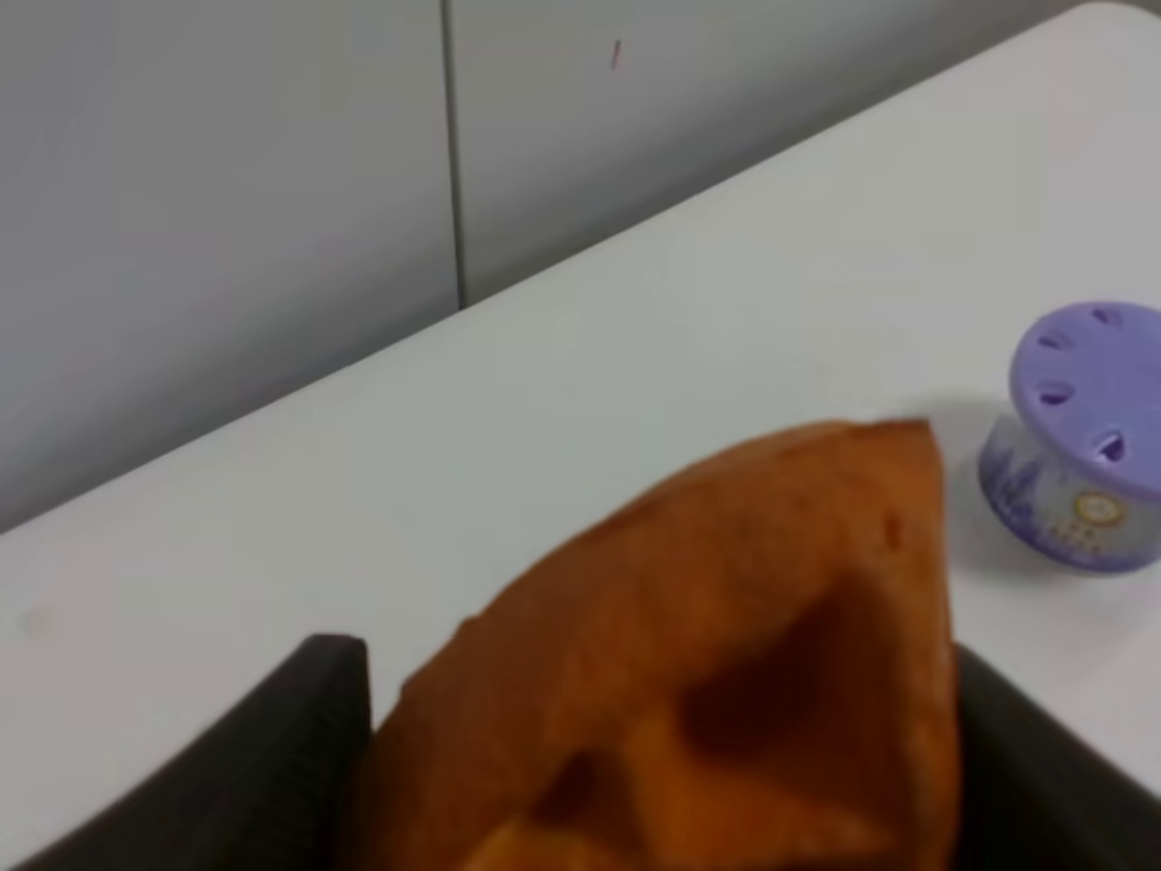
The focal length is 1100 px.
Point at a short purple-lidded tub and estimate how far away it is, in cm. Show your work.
Pixel: (1071, 470)
Endpoints: (1070, 305), (1070, 563)
Size in pixels = 563 - 305 = 258 px
Real size ≈ 8.2 cm
Depth = focal length · real size / size in pixels = 1100 · 8.2 / 258 = 35.0 cm
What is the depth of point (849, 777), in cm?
8.7
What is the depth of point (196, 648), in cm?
33.1
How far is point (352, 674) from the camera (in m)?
0.107
